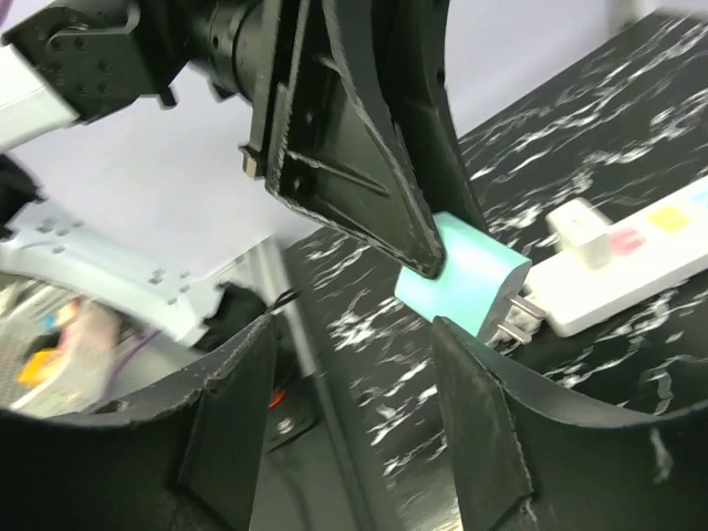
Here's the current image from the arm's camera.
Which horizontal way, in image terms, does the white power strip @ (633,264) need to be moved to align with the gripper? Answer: left
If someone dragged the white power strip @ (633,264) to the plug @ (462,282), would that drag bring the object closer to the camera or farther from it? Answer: closer
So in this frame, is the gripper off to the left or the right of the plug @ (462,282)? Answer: left
